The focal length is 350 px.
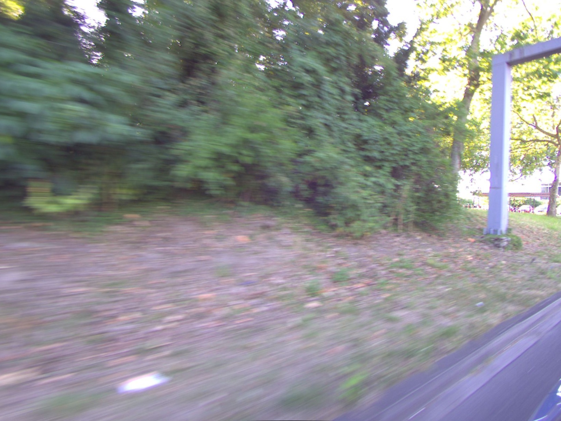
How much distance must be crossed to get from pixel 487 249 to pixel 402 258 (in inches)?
165

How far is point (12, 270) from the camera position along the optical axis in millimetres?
3762

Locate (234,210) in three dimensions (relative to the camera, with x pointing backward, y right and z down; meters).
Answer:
(-6.39, -0.83, 0.00)

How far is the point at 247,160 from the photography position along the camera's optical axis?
6.25m

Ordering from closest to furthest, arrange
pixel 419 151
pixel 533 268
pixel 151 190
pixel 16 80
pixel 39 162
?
pixel 16 80, pixel 39 162, pixel 151 190, pixel 533 268, pixel 419 151

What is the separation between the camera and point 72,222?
15.8 feet

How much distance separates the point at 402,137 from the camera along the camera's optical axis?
935cm

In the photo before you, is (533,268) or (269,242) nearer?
(269,242)

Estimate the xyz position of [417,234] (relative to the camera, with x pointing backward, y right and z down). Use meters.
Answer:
(-9.11, 3.63, 0.60)

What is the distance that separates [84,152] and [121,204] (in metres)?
0.92

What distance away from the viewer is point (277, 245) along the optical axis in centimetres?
577

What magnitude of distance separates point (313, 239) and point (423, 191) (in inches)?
175

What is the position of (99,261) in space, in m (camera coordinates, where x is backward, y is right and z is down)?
(-4.29, -2.18, 0.59)

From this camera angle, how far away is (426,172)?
366 inches

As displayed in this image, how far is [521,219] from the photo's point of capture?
51.7ft

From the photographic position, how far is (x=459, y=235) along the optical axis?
10.3m

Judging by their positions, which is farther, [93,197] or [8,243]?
[93,197]

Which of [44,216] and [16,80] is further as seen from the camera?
[44,216]

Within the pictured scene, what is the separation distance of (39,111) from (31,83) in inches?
12.5

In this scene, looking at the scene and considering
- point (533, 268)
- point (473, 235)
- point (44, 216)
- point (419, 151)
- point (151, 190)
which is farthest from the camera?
point (473, 235)

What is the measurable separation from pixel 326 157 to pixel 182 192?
2.97 metres

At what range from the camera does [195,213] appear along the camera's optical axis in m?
5.78

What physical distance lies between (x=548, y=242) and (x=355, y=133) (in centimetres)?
852
